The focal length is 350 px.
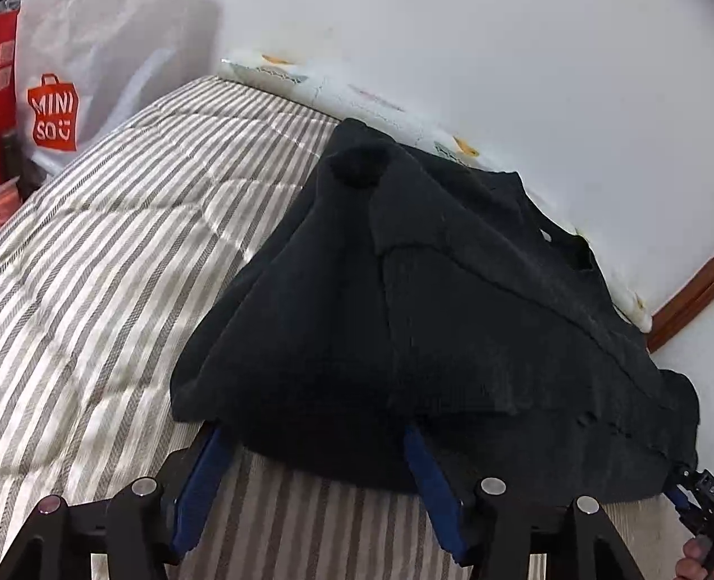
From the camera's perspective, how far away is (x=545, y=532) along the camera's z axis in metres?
0.058

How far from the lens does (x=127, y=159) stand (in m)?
0.169

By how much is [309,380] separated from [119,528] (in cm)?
7.1

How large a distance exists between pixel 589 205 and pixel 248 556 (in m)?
0.594

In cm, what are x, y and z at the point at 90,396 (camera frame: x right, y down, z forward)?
(-8.7, 3.3, 8.5)

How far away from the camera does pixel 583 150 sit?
0.395 meters

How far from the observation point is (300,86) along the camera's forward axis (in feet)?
1.063

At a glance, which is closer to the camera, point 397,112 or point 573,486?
point 573,486

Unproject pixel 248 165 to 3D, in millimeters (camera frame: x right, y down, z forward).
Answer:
(-71, -86, 216)

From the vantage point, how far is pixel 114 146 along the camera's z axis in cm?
17.3

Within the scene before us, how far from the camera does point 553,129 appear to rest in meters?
0.384

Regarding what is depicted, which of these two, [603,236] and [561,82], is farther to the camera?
[603,236]

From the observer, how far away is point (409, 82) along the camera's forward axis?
14.32 inches

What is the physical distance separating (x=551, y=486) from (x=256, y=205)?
0.757 feet

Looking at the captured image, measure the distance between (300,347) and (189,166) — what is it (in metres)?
0.152

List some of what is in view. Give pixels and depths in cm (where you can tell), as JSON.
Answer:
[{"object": "black sweater", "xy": [436, 300]}, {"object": "striped quilt", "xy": [88, 300], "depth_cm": 10.6}, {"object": "white Miniso bag", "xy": [100, 47]}]

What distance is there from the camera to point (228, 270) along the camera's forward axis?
0.149 metres

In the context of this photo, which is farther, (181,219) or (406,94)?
(406,94)
